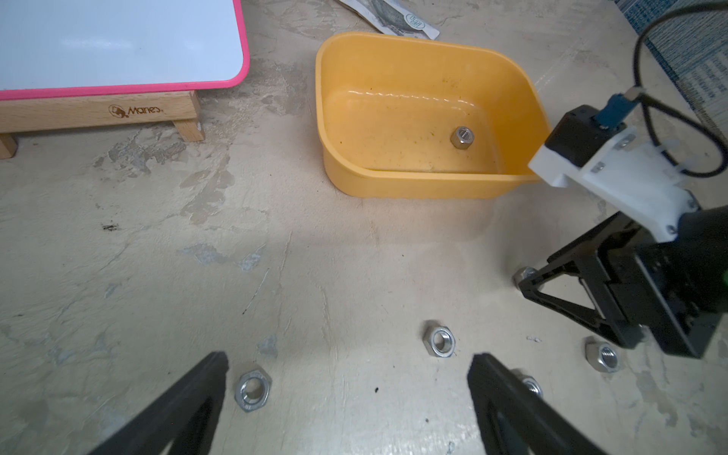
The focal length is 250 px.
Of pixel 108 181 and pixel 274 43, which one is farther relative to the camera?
pixel 274 43

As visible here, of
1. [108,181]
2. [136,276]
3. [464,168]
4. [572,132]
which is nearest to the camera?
[572,132]

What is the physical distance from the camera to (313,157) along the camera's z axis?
278 mm

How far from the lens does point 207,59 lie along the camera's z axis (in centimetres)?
21.2

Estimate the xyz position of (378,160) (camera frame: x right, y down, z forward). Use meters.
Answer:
(0.027, -0.064, 0.285)

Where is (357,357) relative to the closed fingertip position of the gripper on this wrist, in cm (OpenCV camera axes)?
(0.2, 5.8, 12.2)

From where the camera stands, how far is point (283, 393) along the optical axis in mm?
199

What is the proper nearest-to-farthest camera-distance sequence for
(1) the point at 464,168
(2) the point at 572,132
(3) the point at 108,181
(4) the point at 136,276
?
(2) the point at 572,132, (4) the point at 136,276, (3) the point at 108,181, (1) the point at 464,168

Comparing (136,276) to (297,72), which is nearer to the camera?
(136,276)

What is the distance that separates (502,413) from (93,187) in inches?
12.88

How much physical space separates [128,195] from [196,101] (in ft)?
0.33

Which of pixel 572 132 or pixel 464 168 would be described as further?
pixel 464 168

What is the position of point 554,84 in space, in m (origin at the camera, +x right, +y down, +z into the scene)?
(0.315, -0.203, 0.401)

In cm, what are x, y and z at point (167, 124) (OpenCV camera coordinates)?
(-19.1, -9.3, 26.0)

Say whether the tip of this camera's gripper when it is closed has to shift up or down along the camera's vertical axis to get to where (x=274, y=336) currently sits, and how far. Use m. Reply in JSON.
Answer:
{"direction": "down", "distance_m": 0.039}

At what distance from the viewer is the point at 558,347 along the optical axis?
0.25 m

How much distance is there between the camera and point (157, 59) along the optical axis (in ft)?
0.66

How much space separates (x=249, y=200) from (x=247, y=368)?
0.14 m

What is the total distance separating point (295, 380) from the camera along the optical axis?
204mm

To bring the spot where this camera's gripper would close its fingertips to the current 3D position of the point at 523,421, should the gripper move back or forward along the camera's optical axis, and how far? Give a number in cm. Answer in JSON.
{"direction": "back", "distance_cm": 2.7}

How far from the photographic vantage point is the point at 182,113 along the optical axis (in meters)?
0.21

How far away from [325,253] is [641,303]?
0.22 metres

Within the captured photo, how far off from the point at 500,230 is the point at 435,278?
10.0 cm

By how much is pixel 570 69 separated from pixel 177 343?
637 millimetres

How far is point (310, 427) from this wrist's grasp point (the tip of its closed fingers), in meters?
0.14

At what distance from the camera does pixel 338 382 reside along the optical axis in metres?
0.21

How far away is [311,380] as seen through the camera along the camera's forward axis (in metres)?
0.21
